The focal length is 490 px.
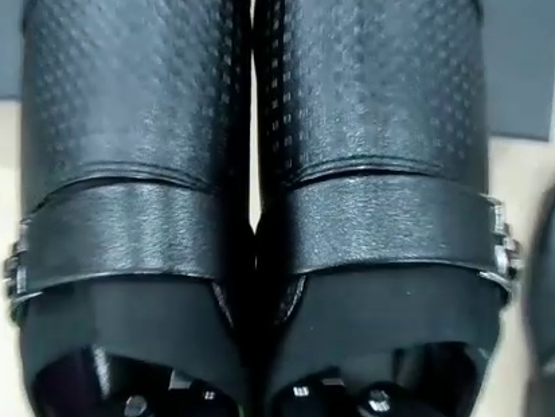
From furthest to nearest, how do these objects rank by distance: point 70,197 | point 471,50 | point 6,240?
point 6,240
point 471,50
point 70,197

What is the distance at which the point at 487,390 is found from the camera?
428 mm

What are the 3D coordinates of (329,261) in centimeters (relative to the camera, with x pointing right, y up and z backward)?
(1.2, -1.2, -10.8)

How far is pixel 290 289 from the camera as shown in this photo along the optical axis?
4.36 inches

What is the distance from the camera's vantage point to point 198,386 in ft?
0.35

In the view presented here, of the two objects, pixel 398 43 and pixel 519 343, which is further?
pixel 519 343

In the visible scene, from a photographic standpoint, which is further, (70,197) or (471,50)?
(471,50)

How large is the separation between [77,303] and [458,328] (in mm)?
87

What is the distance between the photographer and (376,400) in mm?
101

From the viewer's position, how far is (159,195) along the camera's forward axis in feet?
0.35

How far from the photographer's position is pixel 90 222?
0.10 metres

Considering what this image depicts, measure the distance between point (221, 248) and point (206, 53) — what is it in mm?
50

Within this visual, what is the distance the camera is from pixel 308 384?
10.6 centimetres

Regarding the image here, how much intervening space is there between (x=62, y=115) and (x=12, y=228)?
351 millimetres

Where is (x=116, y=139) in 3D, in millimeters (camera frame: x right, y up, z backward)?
(-38, 16, -109)

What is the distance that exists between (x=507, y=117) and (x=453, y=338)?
1.011ft

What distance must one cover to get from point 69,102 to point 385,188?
0.262 ft

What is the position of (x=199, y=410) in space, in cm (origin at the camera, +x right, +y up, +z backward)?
(-1.7, -4.4, -9.9)

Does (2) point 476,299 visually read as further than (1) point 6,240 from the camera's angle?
No

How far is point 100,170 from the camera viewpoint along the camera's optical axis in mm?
108

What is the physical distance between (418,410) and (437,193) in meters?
0.05

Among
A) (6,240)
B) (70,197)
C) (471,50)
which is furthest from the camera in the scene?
(6,240)

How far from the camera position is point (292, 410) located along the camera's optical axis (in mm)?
100
